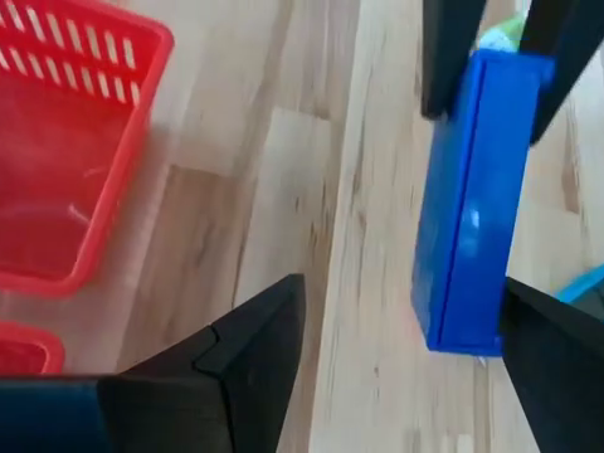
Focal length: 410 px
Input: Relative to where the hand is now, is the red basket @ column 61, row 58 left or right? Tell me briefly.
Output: Left.
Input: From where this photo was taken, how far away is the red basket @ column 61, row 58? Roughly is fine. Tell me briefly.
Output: 183 millimeters or so.
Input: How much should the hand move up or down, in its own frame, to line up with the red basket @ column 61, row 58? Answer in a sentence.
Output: The gripper should go 66 millimeters up.
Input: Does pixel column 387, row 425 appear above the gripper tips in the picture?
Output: No.
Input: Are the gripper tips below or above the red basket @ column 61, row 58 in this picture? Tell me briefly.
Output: The gripper tips appear below the red basket @ column 61, row 58 in the picture.
